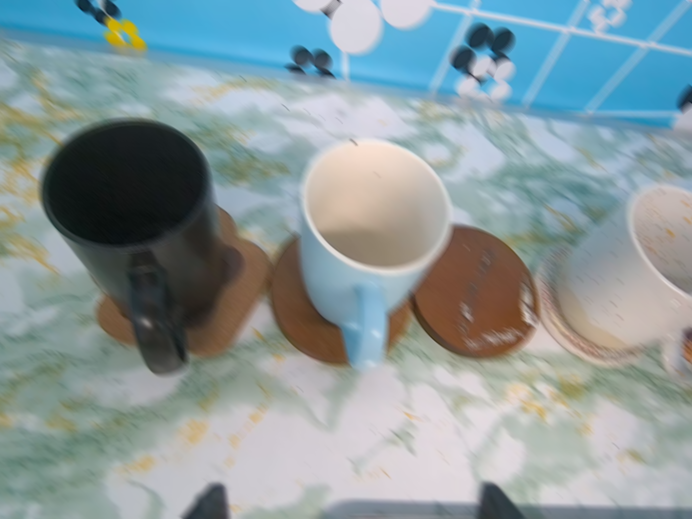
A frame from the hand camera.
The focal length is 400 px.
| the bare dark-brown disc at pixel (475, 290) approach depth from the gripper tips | 223 mm |
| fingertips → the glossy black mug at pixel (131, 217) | 241 mm |
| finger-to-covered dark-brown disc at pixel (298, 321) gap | 198 mm |
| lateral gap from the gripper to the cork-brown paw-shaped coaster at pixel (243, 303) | Left: 75 mm |
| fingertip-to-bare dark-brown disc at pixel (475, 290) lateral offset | Right: 105 mm |
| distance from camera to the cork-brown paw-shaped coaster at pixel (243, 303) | 293 mm |
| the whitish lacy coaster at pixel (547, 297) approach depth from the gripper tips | 232 mm |
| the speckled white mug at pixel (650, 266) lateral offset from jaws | Right: 188 mm |
